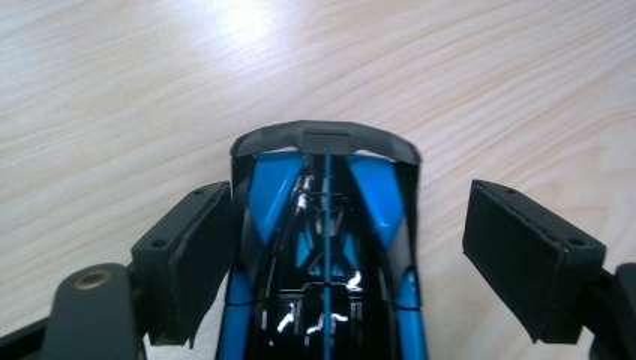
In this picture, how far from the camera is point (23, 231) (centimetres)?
It's roughly 12.9 cm from the lens.
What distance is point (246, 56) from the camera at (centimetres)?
Roughly 18.3 cm.
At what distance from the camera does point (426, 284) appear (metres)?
The camera is 0.129 m from point (426, 284).
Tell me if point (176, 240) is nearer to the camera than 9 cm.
Yes
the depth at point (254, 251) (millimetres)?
It's roughly 87 mm from the lens.
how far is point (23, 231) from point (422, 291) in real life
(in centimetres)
About 16.0 cm.
